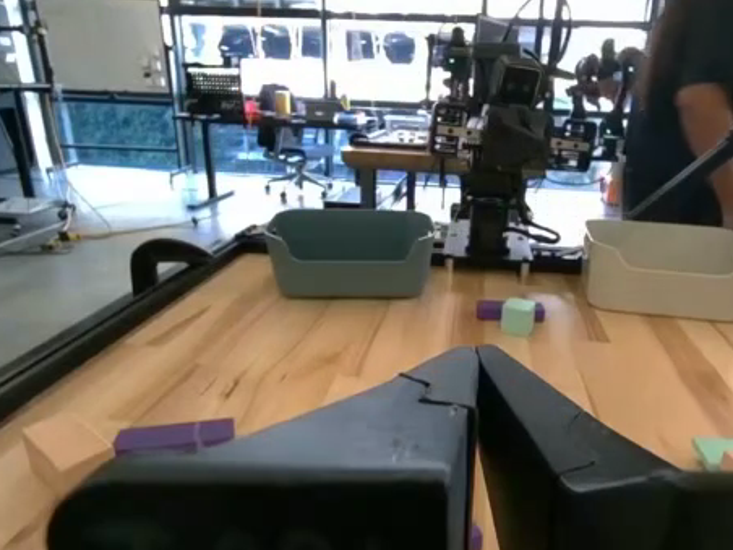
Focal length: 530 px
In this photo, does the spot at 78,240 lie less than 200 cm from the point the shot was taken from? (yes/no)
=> no
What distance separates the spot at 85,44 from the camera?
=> about 404.9 cm
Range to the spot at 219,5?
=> about 391.3 cm
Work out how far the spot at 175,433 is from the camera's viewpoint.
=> about 37.4 cm
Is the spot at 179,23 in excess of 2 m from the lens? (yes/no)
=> yes
